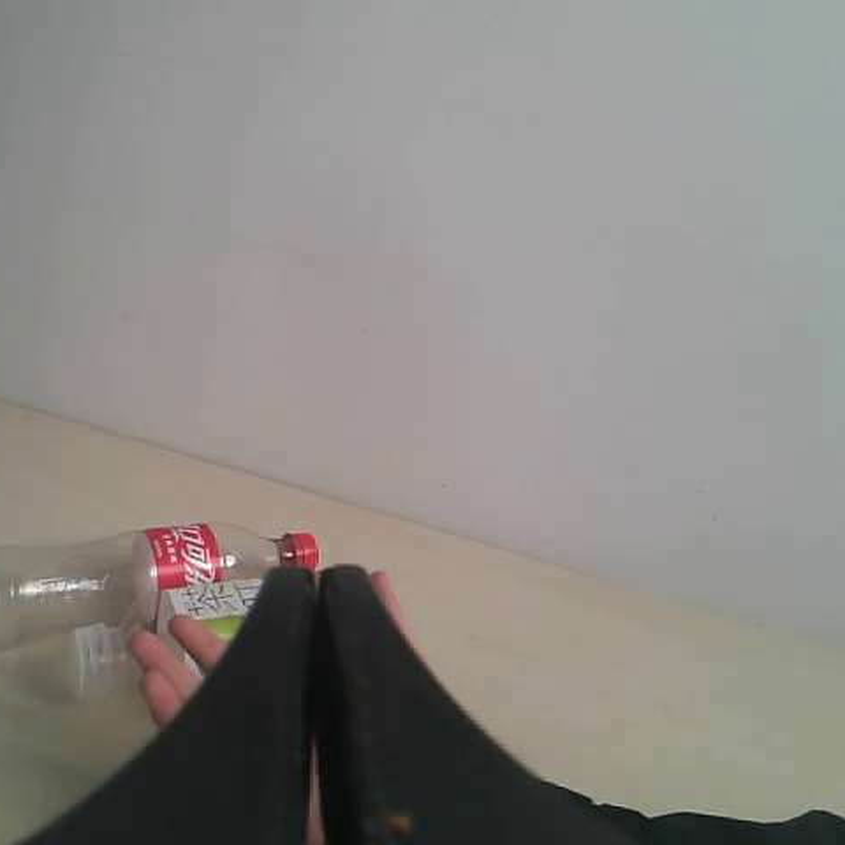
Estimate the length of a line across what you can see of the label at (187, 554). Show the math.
True size ~ 4.6 cm
Edge pixels: (154, 560), (221, 550)
Size in pixels = sqrt((221 - 154)**2 + (560 - 550)**2) = 68 px
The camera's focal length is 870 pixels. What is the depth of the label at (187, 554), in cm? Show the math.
Distance from the camera = focal length * true size / size in pixels = 870 * 4.6 / 68 = 58.9 cm
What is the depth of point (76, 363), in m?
0.845
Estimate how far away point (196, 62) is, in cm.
70.5
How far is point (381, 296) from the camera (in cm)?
71.7
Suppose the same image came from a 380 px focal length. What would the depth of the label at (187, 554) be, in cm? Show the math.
Distance from the camera = focal length * true size / size in pixels = 380 * 4.6 / 68 = 25.7 cm
